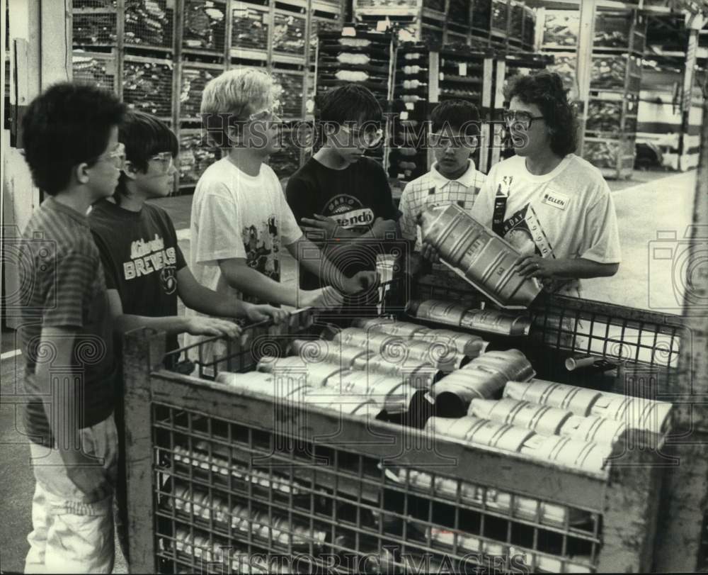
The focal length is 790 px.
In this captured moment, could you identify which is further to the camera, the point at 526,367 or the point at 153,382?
the point at 526,367

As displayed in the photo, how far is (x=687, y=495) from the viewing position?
120 centimetres

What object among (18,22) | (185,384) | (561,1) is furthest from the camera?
(561,1)

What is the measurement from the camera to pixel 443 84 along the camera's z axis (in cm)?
814

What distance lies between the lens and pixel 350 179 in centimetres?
315

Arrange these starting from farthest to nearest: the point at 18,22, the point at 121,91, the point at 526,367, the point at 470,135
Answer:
the point at 121,91 → the point at 18,22 → the point at 470,135 → the point at 526,367

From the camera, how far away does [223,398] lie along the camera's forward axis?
1.42 metres

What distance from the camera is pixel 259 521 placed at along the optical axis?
1.45 meters

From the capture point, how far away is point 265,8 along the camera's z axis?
32.4 ft

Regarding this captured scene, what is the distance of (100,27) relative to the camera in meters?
7.96

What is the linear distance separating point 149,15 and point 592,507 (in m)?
8.23

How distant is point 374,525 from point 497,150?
8499 mm

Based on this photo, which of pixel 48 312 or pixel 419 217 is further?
pixel 419 217

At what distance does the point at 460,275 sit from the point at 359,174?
115cm

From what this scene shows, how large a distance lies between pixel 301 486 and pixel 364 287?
1.03m

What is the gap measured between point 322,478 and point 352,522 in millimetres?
102

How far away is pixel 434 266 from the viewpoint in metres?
2.52

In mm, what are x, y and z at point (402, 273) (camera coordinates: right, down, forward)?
(150, -44, 2443)

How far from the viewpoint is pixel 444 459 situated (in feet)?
4.12

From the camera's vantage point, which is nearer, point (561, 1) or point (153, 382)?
point (153, 382)

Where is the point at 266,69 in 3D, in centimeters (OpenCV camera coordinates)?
(-113, -281, 1018)

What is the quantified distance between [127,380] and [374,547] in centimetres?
57

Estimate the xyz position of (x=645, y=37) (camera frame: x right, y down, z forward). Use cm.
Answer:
(576, -493, 1562)
